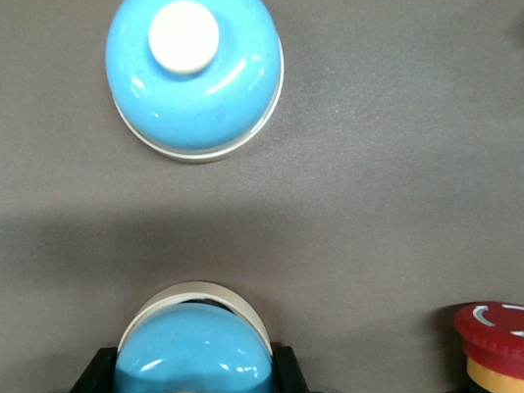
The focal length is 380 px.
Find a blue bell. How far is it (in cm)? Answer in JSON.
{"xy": [195, 392], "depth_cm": 12.0}
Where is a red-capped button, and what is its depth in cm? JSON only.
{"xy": [495, 365], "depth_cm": 12.6}
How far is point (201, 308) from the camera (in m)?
0.135
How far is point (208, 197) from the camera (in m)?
0.150
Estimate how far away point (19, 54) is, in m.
0.147
